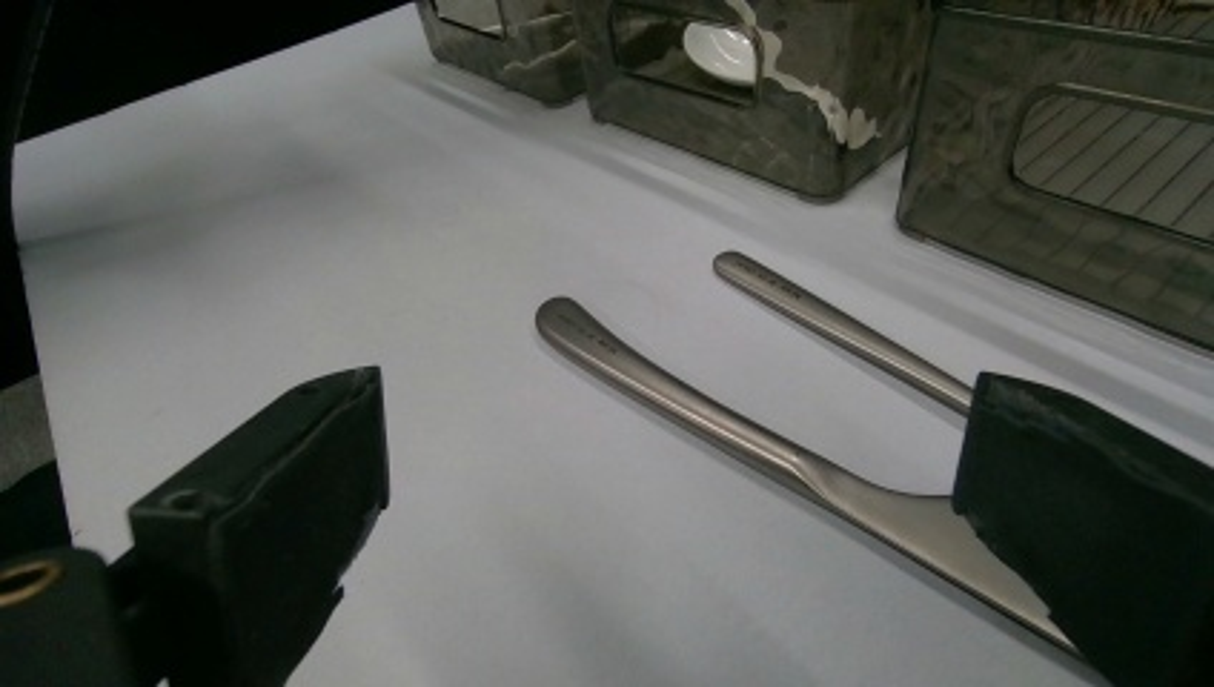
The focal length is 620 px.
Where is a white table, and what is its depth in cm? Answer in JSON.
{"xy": [284, 259], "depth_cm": 28.1}
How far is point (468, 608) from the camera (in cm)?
15.2
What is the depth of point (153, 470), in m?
0.20
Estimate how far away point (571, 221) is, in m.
0.26
